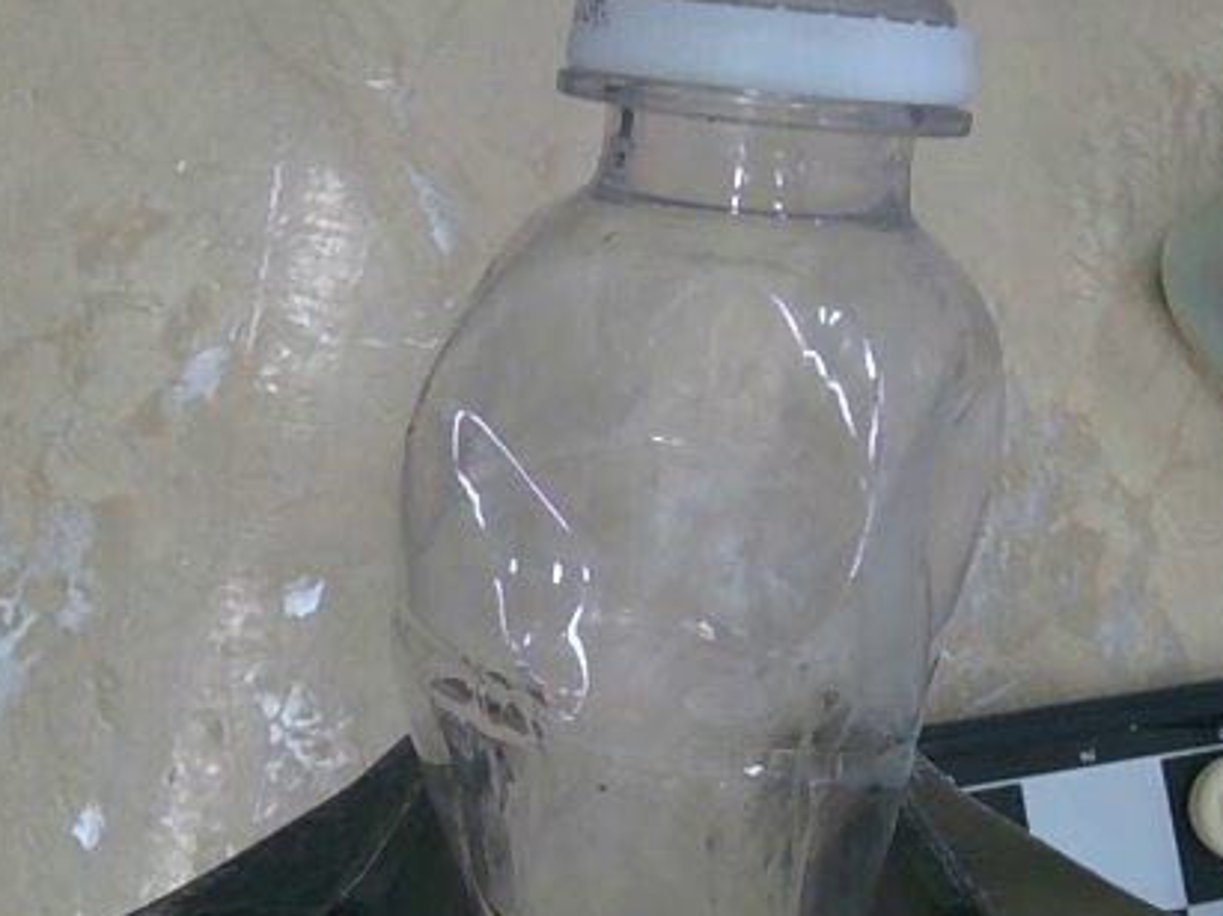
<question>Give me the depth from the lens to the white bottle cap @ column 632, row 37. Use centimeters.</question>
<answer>8.2 centimeters</answer>
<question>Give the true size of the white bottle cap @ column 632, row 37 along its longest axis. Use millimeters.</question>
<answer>30 millimeters</answer>
